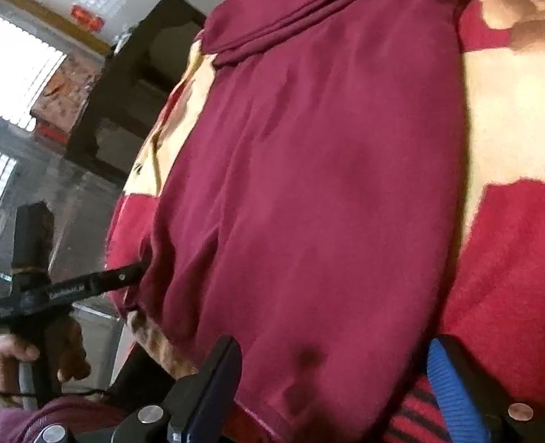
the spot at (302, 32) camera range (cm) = 32
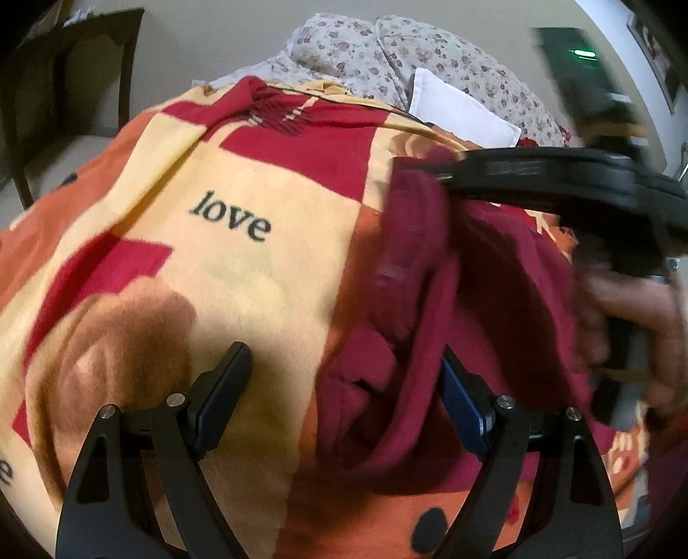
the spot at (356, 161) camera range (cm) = 24
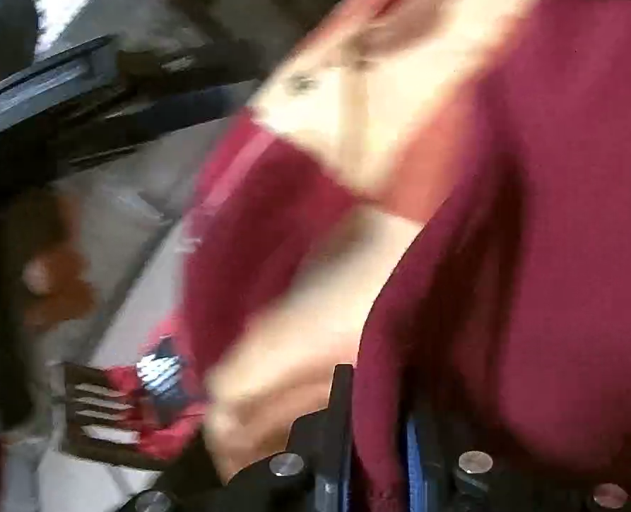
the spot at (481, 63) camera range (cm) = 23
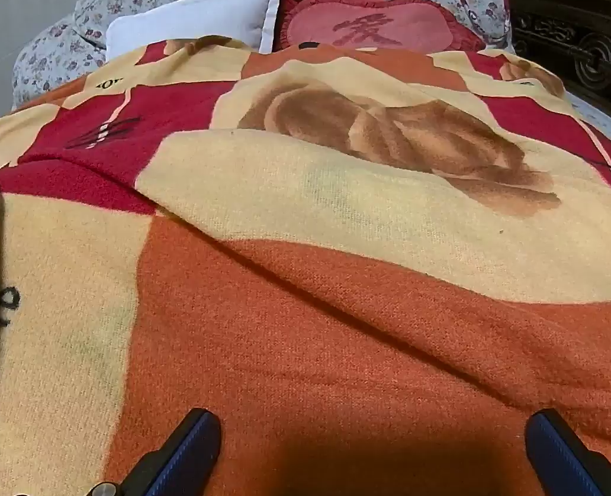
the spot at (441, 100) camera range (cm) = 29
